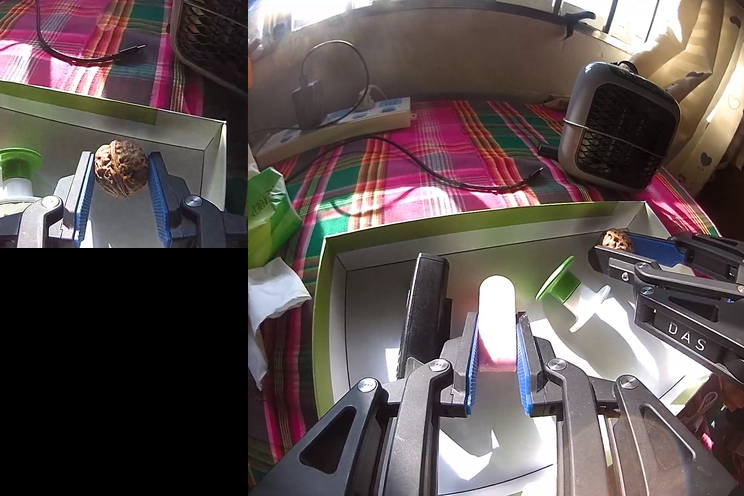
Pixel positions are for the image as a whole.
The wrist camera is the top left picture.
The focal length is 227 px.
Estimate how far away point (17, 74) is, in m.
0.18
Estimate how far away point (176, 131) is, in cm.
12.6
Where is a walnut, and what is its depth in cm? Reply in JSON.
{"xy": [121, 172], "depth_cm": 10.4}
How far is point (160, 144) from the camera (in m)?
0.14
